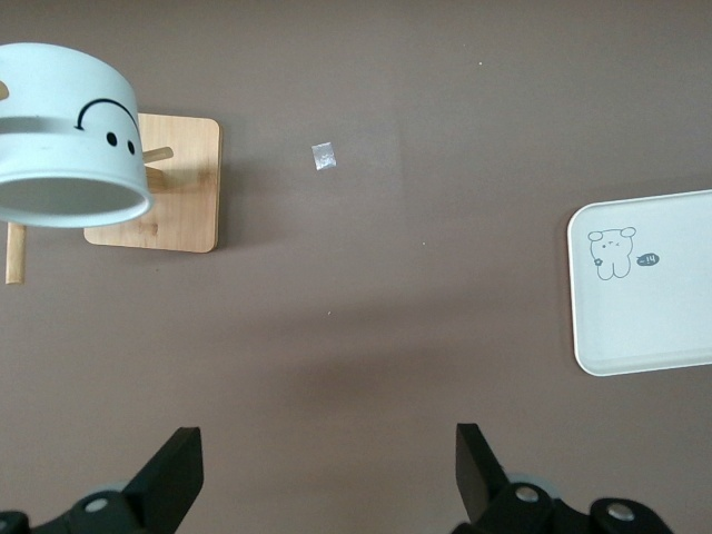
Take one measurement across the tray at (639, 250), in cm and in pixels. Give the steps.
True span ≈ 21.6 cm
Edge pixels: (638, 199), (648, 369)
Apparent span = √((648 − 638)² + (369 − 199)²) = 170 px
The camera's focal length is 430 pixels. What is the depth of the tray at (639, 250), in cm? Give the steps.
Distance = focal length × true span ÷ apparent span = 430 × 21.6 ÷ 170 = 54.6 cm
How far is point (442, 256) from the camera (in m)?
0.535
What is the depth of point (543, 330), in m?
0.545
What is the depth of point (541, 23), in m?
0.504
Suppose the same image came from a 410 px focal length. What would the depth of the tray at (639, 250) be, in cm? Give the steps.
Distance = focal length × true span ÷ apparent span = 410 × 21.6 ÷ 170 = 52.1 cm
